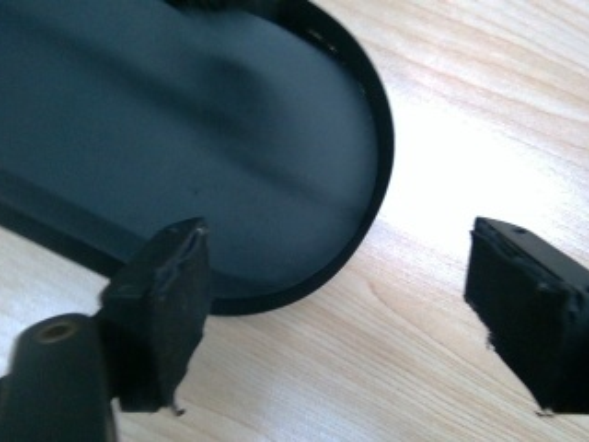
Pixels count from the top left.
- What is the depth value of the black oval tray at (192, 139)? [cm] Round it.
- about 21 cm
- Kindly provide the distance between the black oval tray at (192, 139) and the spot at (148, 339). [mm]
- about 158 mm
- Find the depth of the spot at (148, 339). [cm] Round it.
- about 7 cm
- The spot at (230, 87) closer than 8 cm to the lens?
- no
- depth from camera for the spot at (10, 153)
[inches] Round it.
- about 8 in
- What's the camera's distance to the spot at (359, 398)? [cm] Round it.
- about 21 cm
